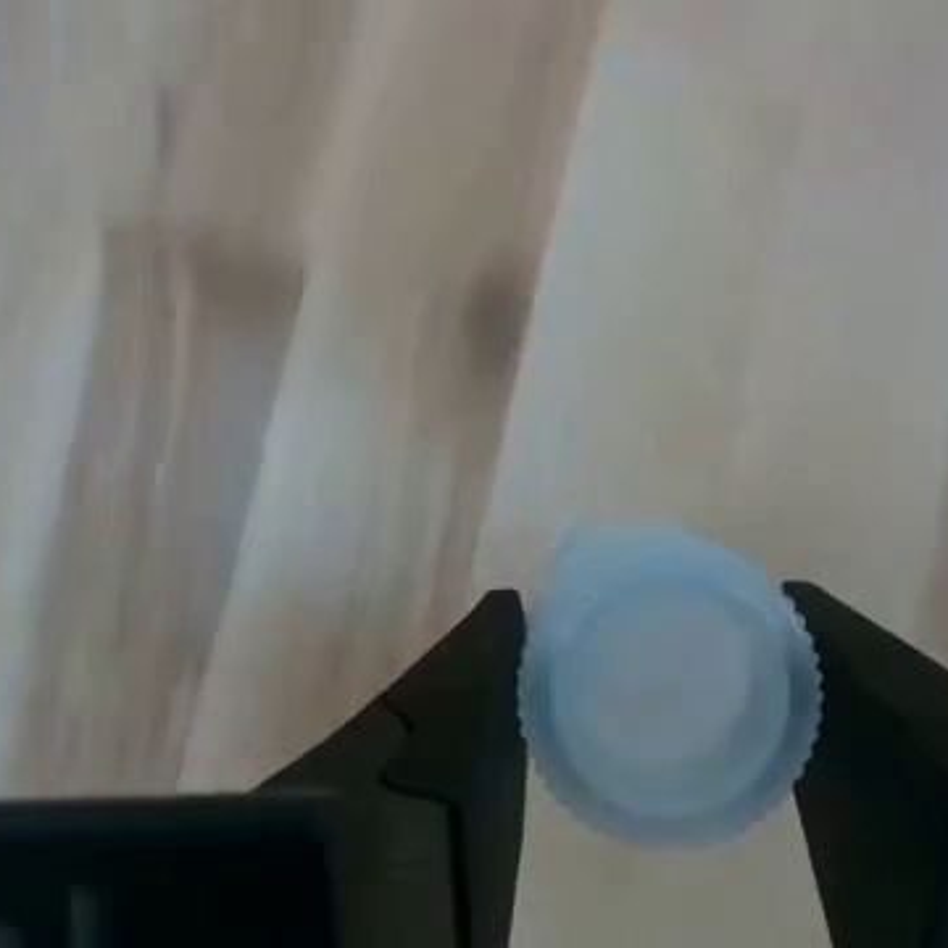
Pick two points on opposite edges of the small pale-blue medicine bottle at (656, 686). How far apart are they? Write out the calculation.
Actual span ≈ 3.0 cm
Endpoints: (523, 664), (819, 713)
Apparent span = sqrt((819 - 523)^2 + (713 - 664)^2) = 300 px
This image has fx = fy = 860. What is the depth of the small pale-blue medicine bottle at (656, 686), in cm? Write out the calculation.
Depth = focal length * actual span / apparent span = 860 * 3.0 / 300 = 8.6 cm
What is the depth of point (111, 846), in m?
0.035
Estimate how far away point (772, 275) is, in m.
0.169
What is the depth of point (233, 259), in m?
0.165
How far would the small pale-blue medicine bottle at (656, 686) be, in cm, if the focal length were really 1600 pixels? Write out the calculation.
Depth = focal length * actual span / apparent span = 1600 * 3.0 / 300 = 16.0 cm
